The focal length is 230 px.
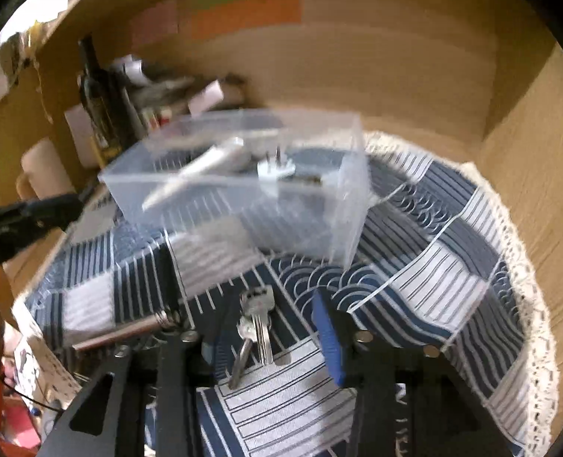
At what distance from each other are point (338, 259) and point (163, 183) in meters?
0.15

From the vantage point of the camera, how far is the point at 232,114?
0.26m

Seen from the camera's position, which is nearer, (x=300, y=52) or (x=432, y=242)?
(x=432, y=242)

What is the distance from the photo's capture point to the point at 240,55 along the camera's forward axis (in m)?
0.31

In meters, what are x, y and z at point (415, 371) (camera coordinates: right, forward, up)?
(0.048, 0.059, -0.050)

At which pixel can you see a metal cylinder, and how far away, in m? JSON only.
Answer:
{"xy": [121, 331], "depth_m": 0.132}

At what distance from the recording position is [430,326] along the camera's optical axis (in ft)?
0.42

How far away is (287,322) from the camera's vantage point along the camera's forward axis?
150 millimetres

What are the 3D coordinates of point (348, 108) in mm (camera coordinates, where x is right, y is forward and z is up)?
(111, 328, 198)

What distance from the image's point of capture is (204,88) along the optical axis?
308mm

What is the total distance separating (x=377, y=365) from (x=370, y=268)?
123 millimetres

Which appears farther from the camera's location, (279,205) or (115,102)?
(115,102)

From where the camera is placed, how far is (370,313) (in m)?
0.15

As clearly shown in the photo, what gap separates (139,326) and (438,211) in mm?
305

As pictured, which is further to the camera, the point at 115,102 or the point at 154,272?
the point at 115,102

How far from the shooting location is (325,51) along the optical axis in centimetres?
27.0

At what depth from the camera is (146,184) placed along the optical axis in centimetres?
17.1

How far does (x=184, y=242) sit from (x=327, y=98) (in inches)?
12.19
